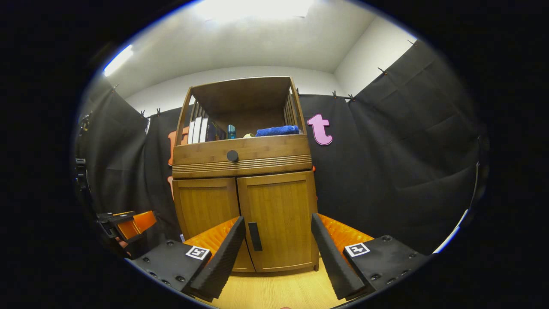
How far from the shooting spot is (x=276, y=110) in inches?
39.43

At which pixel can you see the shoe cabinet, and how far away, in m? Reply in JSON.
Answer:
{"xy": [242, 180], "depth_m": 0.478}

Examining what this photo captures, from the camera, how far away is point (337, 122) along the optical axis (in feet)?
3.72

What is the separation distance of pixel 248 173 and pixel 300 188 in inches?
7.81

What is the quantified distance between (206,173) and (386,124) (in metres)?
1.23

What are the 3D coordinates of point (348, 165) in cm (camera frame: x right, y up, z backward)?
(61.2, -7.2, -104.1)

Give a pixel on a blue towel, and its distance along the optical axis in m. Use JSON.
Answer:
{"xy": [277, 130], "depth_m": 0.596}

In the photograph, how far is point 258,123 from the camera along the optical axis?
0.96m

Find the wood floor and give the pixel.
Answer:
[279,292]

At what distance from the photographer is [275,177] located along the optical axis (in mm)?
489

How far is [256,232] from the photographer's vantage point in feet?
1.45

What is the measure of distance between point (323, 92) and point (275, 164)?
202.3cm

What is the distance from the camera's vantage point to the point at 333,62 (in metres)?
1.77

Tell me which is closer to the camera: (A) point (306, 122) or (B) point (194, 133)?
(B) point (194, 133)

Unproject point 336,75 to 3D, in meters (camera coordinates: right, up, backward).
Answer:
(1.138, 1.721, -1.922)

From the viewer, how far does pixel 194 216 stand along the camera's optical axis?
44.0cm

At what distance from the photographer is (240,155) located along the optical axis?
19.65 inches

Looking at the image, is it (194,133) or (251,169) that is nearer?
(251,169)

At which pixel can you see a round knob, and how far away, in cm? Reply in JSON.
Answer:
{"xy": [232, 156], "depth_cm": 46.9}

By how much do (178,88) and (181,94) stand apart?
192mm

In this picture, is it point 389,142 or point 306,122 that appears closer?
point 389,142
